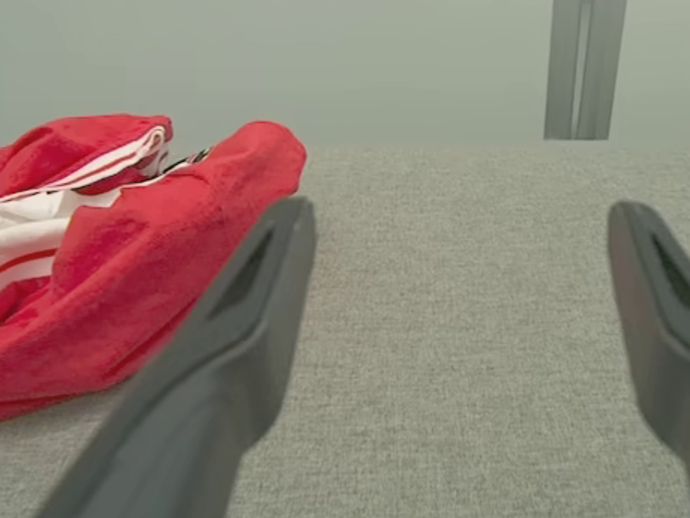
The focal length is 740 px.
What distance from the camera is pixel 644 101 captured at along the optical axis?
793 millimetres

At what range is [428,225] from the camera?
0.405 metres

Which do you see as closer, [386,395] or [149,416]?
[149,416]

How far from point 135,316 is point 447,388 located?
0.411ft

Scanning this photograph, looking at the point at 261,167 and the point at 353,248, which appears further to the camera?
the point at 353,248

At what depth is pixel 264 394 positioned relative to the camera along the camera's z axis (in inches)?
3.42

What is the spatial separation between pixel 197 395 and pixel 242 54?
782 mm

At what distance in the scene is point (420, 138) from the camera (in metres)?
0.845

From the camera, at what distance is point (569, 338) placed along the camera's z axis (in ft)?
1.039

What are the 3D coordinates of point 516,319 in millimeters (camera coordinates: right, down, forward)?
(79, 27, 330)

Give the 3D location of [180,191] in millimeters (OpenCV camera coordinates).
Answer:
(-64, -28, 301)

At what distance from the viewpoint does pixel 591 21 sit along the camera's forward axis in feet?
2.474

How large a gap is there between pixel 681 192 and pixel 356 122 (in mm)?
476

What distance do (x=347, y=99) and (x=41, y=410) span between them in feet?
1.920

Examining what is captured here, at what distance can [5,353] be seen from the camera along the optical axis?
0.926 ft

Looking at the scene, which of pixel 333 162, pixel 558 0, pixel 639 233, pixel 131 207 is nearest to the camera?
pixel 639 233

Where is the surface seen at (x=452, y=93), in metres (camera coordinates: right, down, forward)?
(0.124, -0.189, 0.815)

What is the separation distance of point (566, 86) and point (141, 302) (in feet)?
2.092

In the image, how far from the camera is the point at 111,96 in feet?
2.794

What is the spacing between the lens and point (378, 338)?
1.075 ft

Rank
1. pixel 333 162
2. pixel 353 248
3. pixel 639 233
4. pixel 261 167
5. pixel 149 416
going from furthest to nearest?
1. pixel 333 162
2. pixel 353 248
3. pixel 261 167
4. pixel 639 233
5. pixel 149 416

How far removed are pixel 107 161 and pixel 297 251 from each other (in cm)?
34.1

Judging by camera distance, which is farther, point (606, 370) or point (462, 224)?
point (462, 224)
